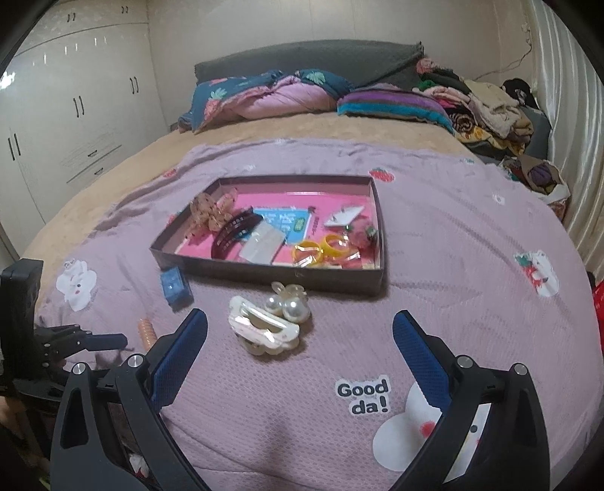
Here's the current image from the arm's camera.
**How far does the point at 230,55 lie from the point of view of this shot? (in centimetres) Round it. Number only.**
160

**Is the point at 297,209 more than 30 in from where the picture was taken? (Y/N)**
N

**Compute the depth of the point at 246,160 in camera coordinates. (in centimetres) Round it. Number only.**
57

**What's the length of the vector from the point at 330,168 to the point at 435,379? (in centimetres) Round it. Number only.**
48

